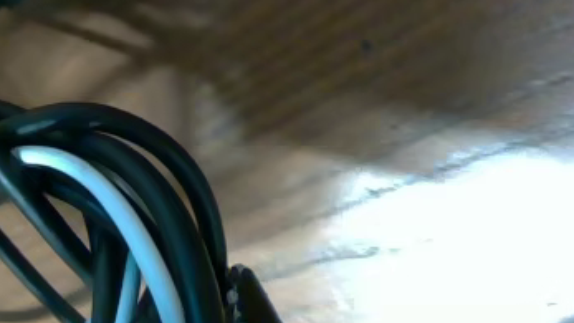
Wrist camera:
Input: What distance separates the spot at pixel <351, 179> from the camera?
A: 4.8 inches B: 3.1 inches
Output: A
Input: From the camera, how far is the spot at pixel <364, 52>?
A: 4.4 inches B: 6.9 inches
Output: A
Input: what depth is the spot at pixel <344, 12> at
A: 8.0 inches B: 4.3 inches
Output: B
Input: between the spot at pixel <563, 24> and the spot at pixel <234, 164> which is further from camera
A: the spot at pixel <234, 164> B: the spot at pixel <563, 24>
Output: A
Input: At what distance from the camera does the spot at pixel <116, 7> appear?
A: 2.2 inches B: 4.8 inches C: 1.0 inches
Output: B
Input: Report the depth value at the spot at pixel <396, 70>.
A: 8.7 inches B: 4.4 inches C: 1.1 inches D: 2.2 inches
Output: B
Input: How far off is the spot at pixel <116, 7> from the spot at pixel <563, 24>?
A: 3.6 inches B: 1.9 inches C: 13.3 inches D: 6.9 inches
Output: A
